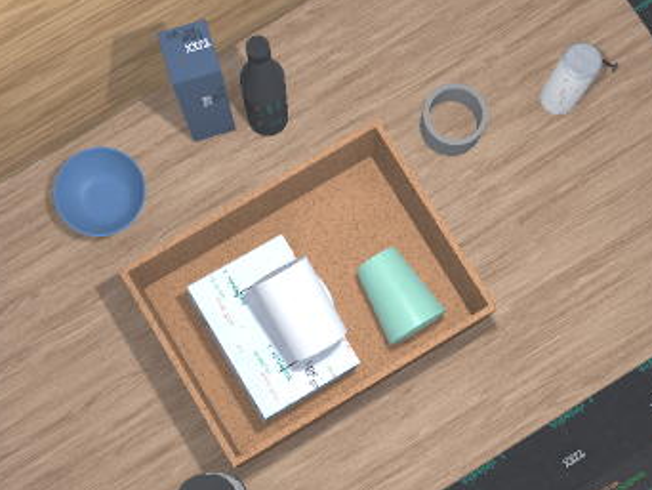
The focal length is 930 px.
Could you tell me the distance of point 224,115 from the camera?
1327 millimetres

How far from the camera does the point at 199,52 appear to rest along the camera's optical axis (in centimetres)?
119.4

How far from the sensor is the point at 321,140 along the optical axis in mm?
1391

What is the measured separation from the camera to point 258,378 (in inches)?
48.47

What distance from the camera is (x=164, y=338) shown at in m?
1.200

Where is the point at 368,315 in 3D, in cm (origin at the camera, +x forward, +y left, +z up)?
(132.7, -6.1, -10.1)

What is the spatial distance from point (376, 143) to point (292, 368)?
33.4cm

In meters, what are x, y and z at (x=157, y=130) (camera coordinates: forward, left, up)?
(1.393, 0.249, 0.167)

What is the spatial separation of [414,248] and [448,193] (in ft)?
0.320

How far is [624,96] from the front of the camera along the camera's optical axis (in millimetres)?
1410

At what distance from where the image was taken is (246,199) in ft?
4.083

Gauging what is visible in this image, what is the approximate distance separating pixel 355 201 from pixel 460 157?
16.8 centimetres

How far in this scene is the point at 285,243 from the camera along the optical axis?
128.8cm

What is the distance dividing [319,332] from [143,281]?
284 mm

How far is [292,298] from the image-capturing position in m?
1.166

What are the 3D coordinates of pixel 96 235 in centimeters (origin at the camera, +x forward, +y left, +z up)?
(131.0, 32.3, 1.3)
